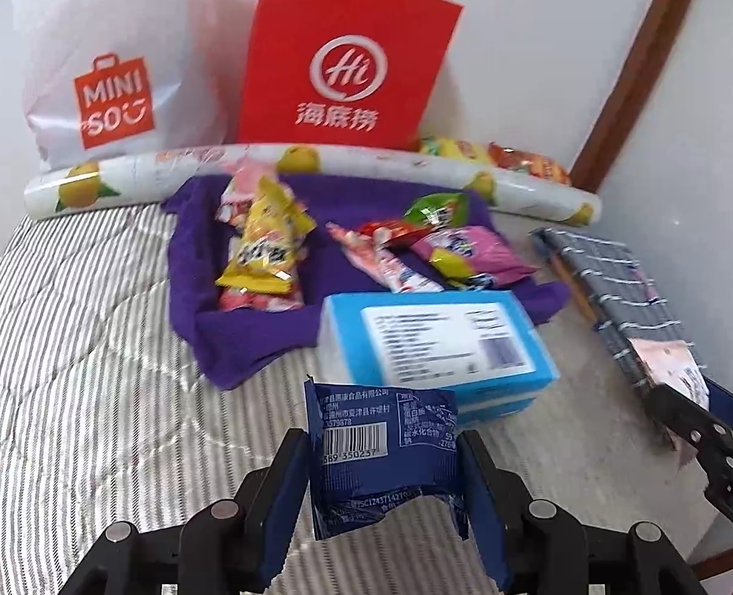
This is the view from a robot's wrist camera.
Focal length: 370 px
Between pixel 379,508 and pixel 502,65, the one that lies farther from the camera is pixel 502,65.
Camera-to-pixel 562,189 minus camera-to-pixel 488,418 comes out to 281 mm.
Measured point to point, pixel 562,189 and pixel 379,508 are 606 mm apart.
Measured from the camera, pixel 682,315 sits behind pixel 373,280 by 178 mm.
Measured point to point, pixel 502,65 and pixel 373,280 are 477 mm apart.
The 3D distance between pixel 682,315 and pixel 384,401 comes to 723 mm.
